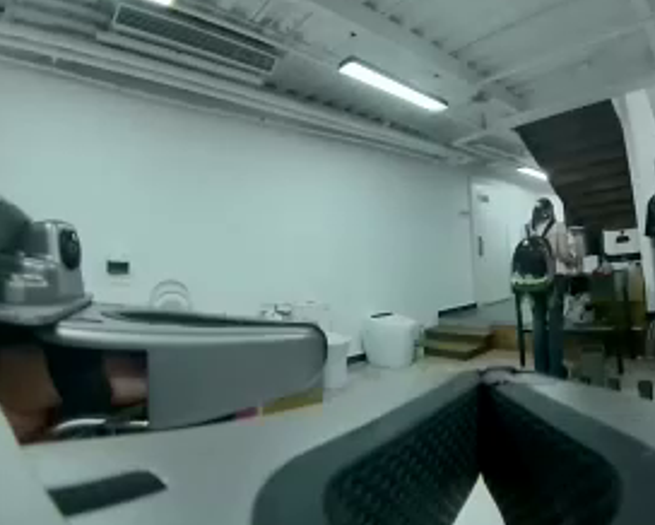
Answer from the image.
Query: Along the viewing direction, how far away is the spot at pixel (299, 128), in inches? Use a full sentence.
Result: In this image, the depth of the spot at pixel (299, 128) is roughly 146.3 inches.
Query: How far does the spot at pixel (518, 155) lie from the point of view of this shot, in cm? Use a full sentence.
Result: Relative to the camera, the spot at pixel (518, 155) sits at a depth of 458.3 centimetres.
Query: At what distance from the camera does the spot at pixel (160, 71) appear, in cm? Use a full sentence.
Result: The range from the camera to the spot at pixel (160, 71) is 267.1 centimetres.
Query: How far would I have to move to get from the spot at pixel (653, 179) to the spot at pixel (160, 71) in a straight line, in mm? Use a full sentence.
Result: A string stretched from the spot at pixel (653, 179) to the spot at pixel (160, 71) would measure 5004 millimetres.
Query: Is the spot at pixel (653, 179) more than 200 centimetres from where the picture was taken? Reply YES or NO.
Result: YES
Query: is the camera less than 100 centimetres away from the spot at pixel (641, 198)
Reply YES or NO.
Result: NO
